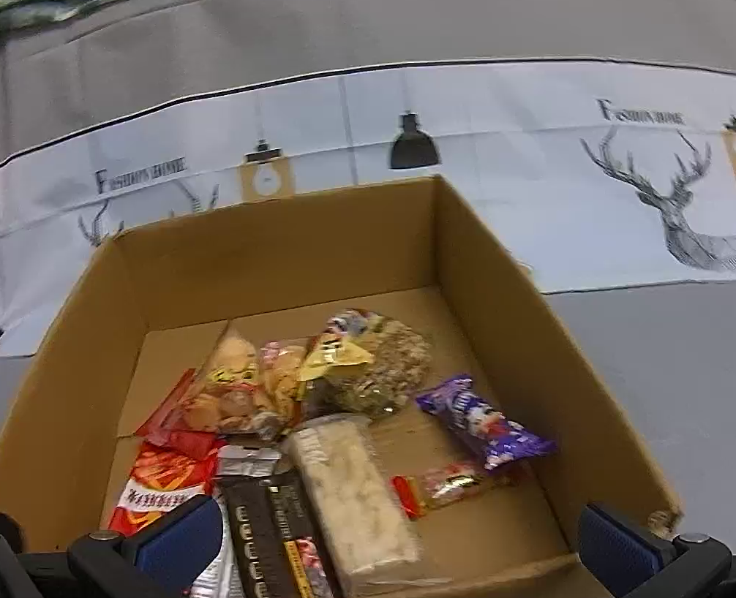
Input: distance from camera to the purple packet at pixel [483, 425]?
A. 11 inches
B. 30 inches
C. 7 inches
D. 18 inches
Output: A
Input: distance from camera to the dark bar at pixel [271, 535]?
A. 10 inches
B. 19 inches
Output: A
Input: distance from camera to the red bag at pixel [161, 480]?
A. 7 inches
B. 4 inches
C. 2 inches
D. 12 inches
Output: D
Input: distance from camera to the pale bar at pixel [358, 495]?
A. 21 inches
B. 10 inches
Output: B
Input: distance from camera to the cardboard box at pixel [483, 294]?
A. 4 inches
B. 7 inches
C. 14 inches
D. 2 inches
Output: C
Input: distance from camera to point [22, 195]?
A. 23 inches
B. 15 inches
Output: A
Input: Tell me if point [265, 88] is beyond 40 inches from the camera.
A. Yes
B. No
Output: B
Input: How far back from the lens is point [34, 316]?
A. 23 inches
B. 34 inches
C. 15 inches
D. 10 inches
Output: A
